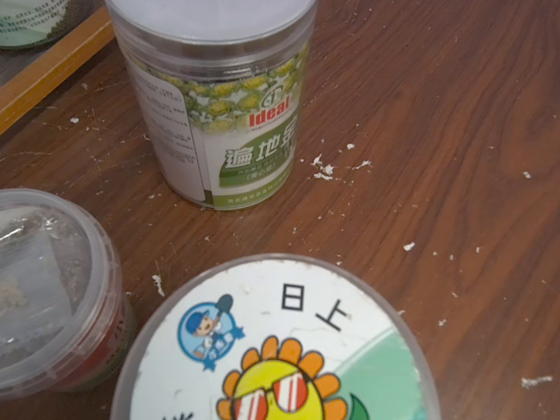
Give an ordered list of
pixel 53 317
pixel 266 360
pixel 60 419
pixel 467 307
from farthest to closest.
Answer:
pixel 467 307 → pixel 60 419 → pixel 53 317 → pixel 266 360

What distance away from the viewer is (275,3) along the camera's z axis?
0.477 feet

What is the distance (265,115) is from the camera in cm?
16.3

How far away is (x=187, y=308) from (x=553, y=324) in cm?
20.5

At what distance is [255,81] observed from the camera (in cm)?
14.8

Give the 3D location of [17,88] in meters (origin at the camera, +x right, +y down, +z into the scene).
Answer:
(-0.151, -0.064, 0.217)

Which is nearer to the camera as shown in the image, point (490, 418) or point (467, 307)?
point (490, 418)

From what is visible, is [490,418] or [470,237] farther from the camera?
[470,237]

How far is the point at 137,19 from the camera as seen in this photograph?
138 mm

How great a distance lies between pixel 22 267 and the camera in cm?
12.6

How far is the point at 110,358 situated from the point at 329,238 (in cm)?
12.6

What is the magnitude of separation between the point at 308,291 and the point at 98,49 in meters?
0.225

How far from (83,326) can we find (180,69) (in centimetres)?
9.2

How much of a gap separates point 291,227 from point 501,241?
12.5cm

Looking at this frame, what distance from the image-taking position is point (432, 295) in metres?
0.199

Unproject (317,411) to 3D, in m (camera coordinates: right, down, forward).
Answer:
(0.008, 0.043, 0.079)

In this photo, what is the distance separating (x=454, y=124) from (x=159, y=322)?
0.791ft

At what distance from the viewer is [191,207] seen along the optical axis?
21.4 centimetres

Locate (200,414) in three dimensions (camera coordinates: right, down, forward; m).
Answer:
(-0.018, 0.044, 0.078)

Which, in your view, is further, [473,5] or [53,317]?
[473,5]

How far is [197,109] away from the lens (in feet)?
0.504

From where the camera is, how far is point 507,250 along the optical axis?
0.715 feet

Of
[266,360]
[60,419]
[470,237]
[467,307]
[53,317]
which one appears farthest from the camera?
[470,237]
